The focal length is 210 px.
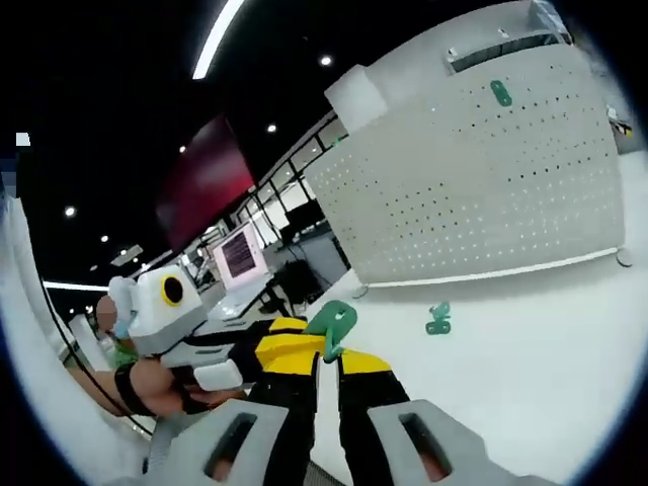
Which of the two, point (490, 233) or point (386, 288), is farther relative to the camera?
point (386, 288)

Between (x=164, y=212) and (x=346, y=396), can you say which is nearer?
(x=346, y=396)

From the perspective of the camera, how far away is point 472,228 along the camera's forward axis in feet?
1.080

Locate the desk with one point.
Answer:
(527,375)

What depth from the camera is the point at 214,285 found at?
3.707 metres

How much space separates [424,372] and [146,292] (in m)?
0.337

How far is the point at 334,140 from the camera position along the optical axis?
3.635 metres

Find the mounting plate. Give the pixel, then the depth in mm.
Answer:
(476, 192), 294 mm

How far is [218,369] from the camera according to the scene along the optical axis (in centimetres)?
10.9

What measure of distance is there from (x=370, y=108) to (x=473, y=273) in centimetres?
264.0

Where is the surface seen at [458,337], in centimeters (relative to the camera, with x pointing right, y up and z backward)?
(20.2, -13.5, -26.7)

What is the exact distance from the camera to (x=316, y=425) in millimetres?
238

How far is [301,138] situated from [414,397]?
4.702 m

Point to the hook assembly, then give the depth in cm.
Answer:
[333, 326], 12.3 cm

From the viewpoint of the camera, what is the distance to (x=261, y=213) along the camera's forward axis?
5.991 m

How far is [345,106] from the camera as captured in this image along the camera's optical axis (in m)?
2.431

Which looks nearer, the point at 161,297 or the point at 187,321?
the point at 161,297

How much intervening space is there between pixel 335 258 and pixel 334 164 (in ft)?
6.477

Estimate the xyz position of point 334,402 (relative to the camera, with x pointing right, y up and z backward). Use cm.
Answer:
(1.1, -23.7, -27.2)

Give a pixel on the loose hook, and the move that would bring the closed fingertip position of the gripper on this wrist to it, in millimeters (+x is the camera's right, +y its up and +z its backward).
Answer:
[438,319], offset (183, -65, -196)

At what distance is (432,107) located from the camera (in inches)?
10.56
